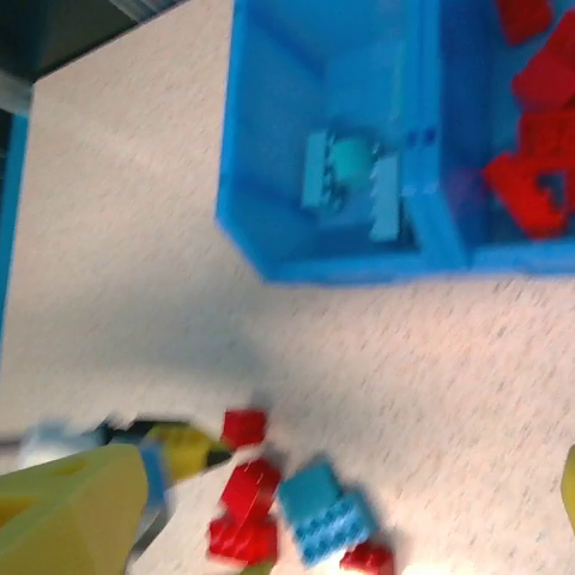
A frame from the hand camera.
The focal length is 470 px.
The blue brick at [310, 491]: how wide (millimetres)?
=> 45
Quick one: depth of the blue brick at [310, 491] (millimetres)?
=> 362
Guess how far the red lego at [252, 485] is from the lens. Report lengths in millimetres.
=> 381
